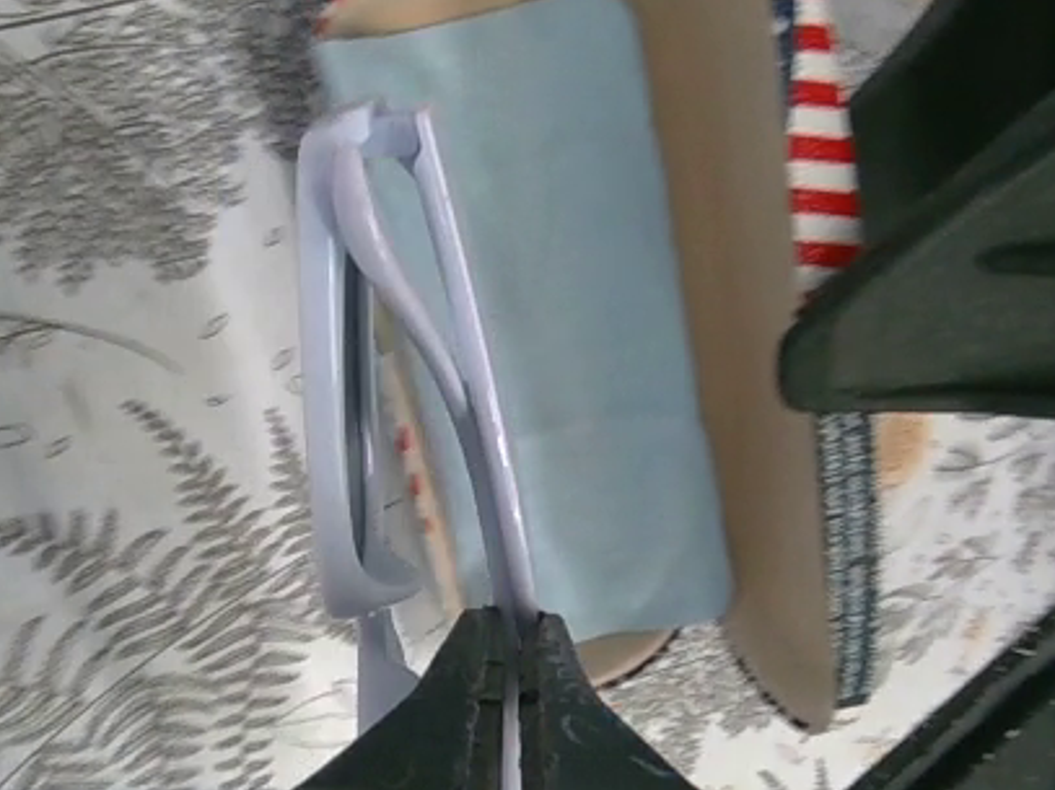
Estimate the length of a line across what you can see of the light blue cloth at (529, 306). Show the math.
Actual size ≈ 12.4 cm
Endpoints: (472, 18), (596, 635)
Size in pixels = √((596 - 472)² + (635 - 18)²) = 629 px
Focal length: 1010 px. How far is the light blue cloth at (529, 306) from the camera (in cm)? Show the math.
Distance from the camera = focal length × actual size / size in pixels = 1010 × 12.4 / 629 = 19.9 cm
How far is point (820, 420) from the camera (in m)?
0.166
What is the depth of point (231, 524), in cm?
21.1
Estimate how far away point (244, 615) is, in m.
0.217
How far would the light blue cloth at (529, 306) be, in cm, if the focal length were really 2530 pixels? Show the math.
Distance from the camera = focal length × actual size / size in pixels = 2530 × 12.4 / 629 = 49.9 cm
